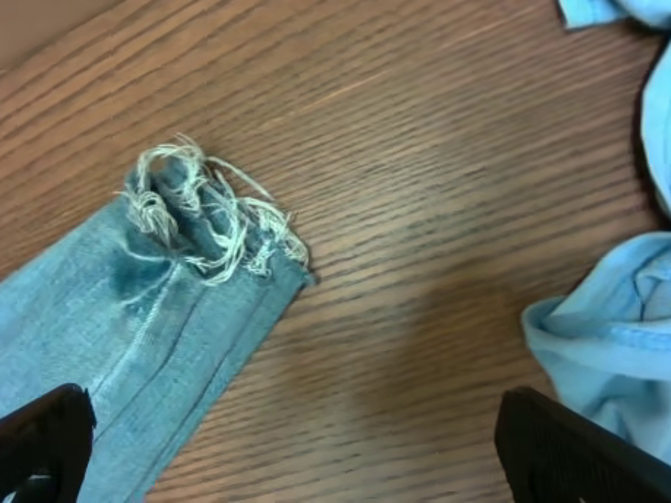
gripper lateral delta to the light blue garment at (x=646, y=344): Right: 10.1 centimeters
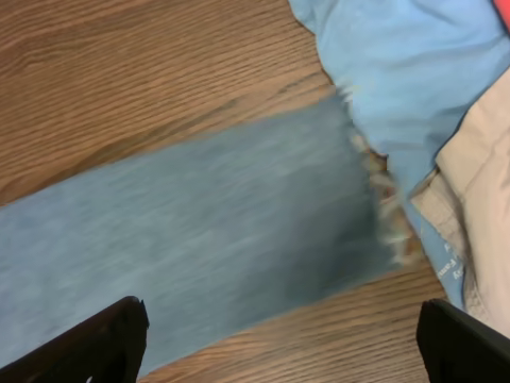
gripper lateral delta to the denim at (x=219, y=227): Left: 4.9 centimeters
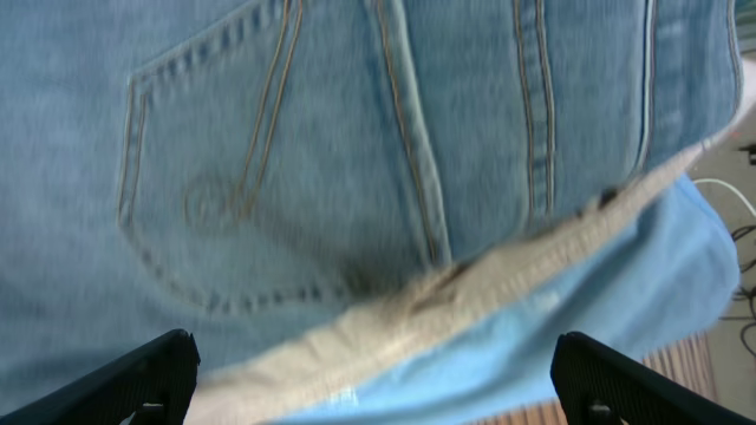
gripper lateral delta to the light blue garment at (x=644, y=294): Right: 13.6 centimeters
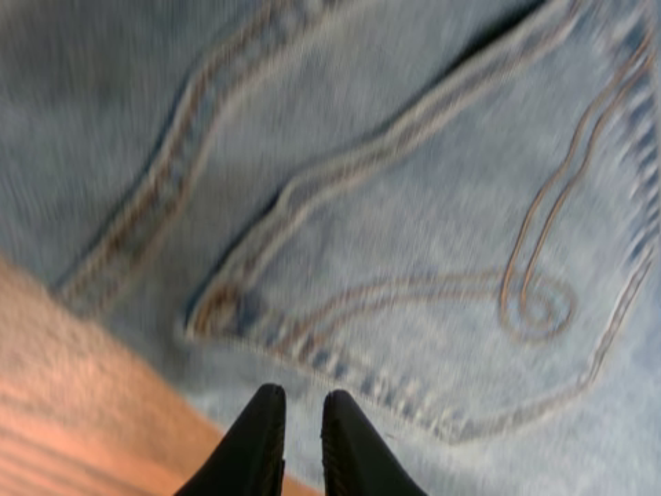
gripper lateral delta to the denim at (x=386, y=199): Right: 2.8 centimeters
